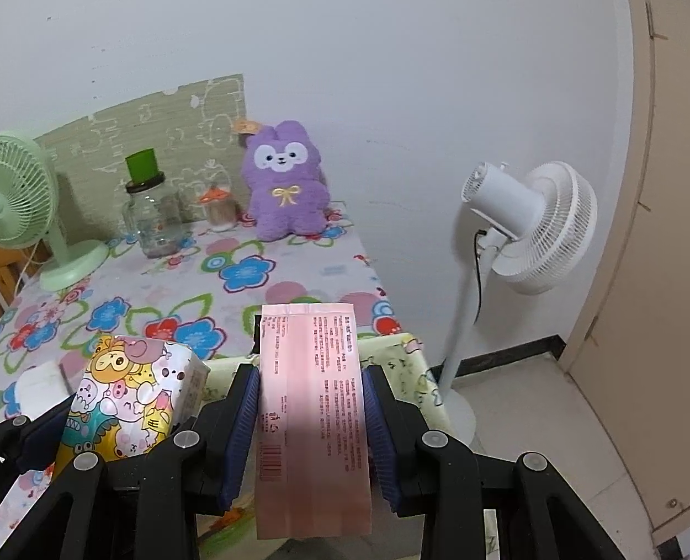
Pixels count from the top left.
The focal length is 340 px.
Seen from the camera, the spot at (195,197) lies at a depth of 25.2 in.
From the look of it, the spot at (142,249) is 21.0 in from the camera.
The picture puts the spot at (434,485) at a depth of 2.6 in.
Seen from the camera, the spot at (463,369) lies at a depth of 46.2 in.
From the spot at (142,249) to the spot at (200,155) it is 8.5 in.
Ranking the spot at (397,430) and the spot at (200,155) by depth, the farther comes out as the spot at (200,155).
